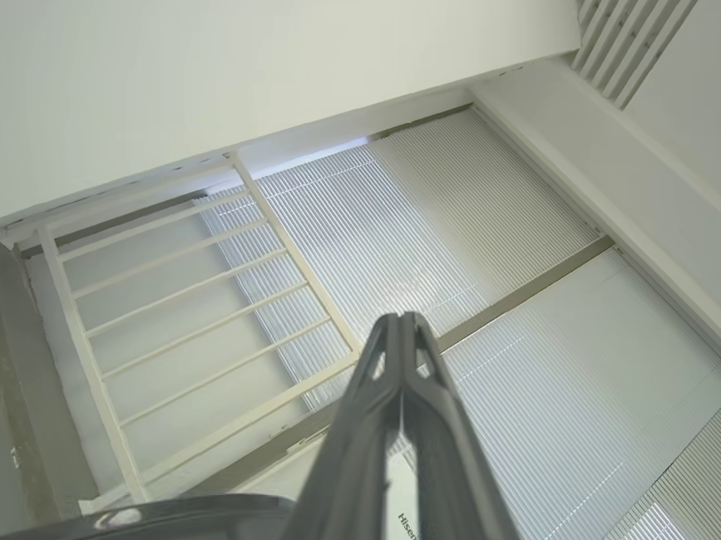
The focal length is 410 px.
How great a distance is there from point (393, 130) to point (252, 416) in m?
1.223

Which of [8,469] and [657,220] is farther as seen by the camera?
[657,220]

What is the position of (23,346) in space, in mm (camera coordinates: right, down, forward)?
(-981, 222, 1268)

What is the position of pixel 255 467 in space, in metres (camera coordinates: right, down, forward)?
(-0.299, 0.570, 1.217)

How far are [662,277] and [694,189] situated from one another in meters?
0.329

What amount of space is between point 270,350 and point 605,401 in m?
1.109

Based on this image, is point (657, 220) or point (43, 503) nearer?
point (43, 503)

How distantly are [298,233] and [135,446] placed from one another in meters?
0.807

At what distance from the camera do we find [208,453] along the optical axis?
122.5 centimetres

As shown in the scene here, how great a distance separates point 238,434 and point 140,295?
0.559 metres

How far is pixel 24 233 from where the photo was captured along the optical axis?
4.694 ft

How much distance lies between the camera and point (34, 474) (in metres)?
1.069

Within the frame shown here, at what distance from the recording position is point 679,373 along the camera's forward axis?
4.273 feet

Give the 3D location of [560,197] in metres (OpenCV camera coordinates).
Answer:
(0.829, -0.301, 1.591)

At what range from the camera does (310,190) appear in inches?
63.09

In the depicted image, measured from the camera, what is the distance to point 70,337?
1384 mm

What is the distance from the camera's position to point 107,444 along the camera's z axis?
1241mm

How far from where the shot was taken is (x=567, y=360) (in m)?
1.312

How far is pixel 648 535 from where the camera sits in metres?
1.115

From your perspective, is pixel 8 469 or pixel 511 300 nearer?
pixel 8 469

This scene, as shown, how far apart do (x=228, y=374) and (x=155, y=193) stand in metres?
0.721
